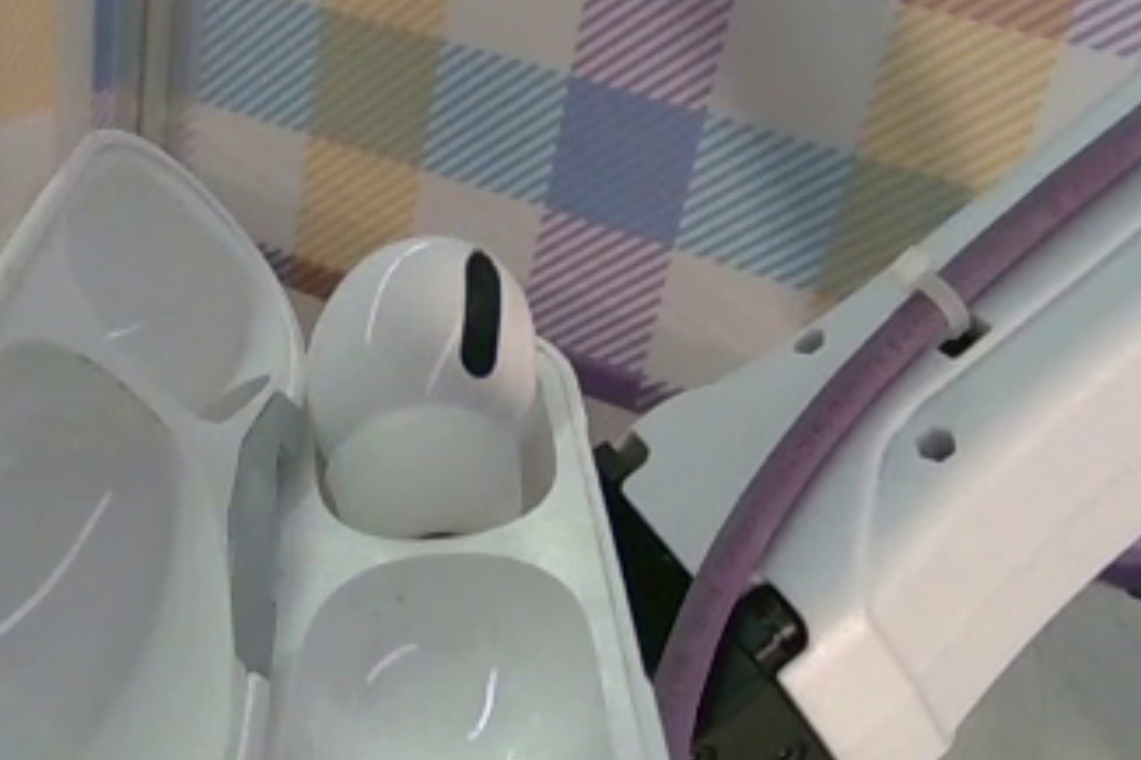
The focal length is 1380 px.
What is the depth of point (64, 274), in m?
0.076
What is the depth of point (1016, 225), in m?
0.224
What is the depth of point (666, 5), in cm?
80.1
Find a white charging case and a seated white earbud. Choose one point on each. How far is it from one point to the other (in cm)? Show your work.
White charging case: at (96, 653), depth ≈ 5.8 cm
Seated white earbud: at (421, 348), depth ≈ 8.4 cm
Difference in the image plane ≈ 1.8 cm
Depth difference = 8.4 - 5.8 = 2.6 cm
Straight-line distance = √(difference in the image plane² + depth difference²) = √(1.8² + 2.6²) = 3.2 cm
